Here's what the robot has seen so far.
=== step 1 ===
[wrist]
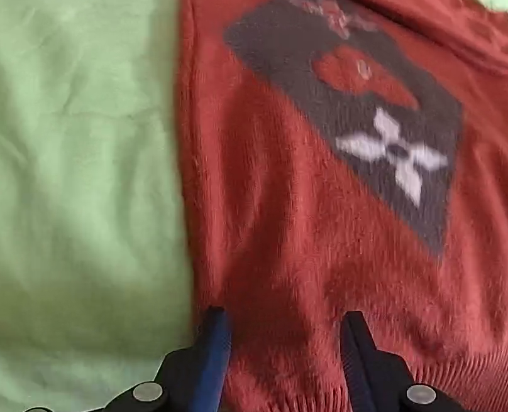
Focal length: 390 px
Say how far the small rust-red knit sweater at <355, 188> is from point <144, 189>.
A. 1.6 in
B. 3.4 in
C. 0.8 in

B

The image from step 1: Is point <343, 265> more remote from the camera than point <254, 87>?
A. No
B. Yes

A

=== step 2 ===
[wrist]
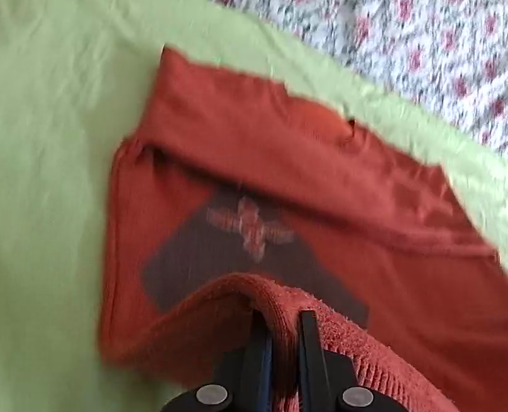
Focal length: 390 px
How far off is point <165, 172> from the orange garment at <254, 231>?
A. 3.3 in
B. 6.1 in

A

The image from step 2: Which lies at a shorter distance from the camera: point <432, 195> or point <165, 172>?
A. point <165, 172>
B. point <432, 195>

A

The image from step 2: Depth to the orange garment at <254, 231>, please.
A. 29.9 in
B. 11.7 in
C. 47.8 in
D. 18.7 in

B

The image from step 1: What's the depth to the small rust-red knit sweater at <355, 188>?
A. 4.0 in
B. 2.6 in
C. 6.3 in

C

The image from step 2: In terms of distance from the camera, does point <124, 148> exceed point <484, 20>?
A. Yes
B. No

B

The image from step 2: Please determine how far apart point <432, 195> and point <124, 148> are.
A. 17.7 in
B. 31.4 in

A

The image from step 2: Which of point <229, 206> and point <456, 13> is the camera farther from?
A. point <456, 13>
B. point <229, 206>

A

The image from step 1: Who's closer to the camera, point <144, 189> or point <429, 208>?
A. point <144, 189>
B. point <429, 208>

A

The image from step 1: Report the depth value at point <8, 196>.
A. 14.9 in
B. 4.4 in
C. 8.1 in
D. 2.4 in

B

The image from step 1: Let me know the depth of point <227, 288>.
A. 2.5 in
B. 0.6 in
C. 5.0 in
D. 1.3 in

C

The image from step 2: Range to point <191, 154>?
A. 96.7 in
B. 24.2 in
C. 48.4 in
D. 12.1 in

D

